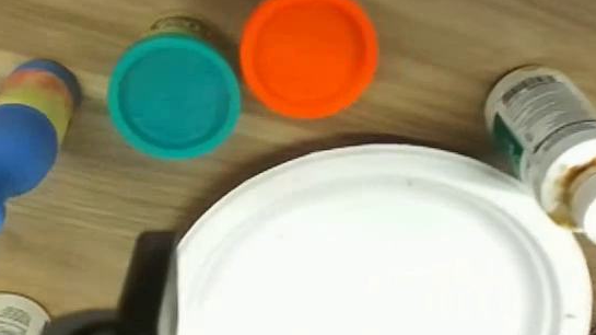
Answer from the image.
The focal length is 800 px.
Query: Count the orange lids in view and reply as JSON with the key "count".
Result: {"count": 1}
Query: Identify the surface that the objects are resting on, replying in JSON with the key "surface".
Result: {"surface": "wood-grain tabletop"}
Query: checking depth order, the surface at (x=194, y=54) or the surface at (x=517, y=274) nearer the camera?
Result: the surface at (x=194, y=54)
Query: What's the camera depth reading for the white plate @ (x=392, y=286)?
Result: 16.3 inches
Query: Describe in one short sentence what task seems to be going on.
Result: The gripper seems to be moving or sorting small items around a plate, though the exact task isn't clear.
Query: How distant is the surface at (x=400, y=273) from the white plate @ (x=392, y=286)?
Result: 0.4 inches
Query: Estimate the camera's range to the surface at (x=233, y=215).
Result: 14.6 inches
